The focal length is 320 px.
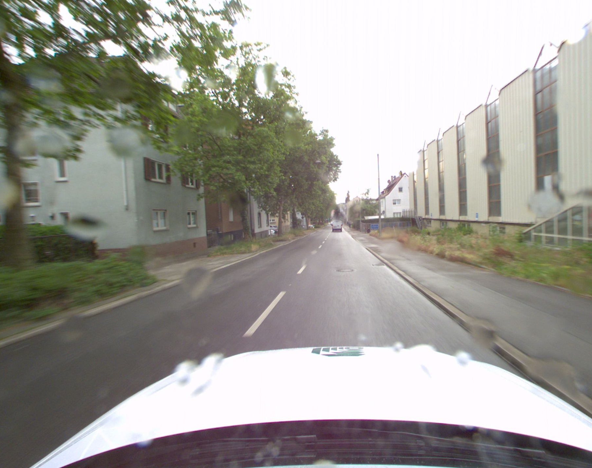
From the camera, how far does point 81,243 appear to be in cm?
1688

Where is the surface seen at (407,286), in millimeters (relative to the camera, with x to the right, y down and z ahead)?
(2804, 1280, 7656)

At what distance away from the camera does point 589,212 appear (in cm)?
978

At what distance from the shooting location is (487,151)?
22.3 meters

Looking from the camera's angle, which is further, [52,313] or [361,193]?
[361,193]

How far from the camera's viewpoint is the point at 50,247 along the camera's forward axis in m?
16.6

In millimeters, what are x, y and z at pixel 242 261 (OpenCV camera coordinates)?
(-2351, 1253, 15075)

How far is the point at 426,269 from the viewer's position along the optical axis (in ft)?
31.3

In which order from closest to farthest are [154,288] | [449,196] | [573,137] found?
[154,288], [573,137], [449,196]

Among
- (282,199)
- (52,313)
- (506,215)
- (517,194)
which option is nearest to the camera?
(52,313)

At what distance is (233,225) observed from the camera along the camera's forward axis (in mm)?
36034

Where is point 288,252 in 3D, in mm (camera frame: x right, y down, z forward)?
(-300, 1077, 19451)

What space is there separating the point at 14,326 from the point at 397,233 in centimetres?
2565

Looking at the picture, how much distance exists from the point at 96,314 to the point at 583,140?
19.1 metres

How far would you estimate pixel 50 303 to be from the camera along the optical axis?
6387 mm

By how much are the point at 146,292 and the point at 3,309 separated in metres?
2.74

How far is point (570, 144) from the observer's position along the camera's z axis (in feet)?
45.7

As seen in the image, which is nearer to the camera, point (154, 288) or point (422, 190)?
point (154, 288)

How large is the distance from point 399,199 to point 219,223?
154 feet

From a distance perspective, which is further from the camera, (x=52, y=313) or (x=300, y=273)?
(x=300, y=273)

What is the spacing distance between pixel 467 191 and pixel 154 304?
2662 cm

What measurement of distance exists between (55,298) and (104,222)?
1486 cm

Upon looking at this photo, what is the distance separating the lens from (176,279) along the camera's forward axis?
9794 millimetres
